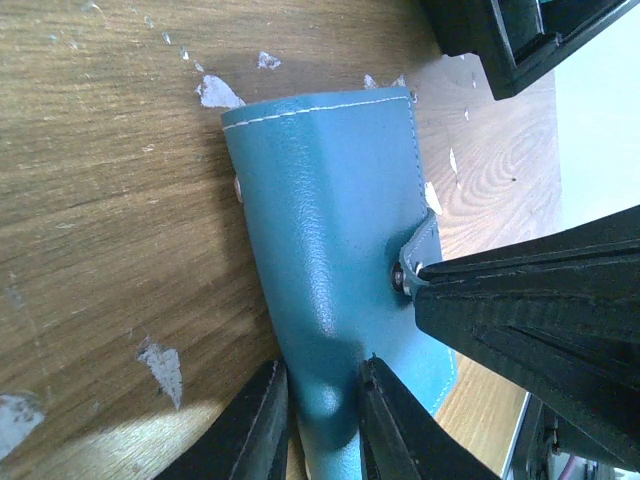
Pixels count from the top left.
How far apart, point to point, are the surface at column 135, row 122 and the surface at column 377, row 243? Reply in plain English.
roughly 6.0 centimetres
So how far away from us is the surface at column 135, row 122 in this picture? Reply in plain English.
7.2 centimetres.
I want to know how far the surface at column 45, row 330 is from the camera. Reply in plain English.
Close to 6.0 centimetres.
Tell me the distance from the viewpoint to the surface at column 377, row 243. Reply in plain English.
9.9 centimetres or so.
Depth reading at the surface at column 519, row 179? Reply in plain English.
Depth: 31.4 centimetres.
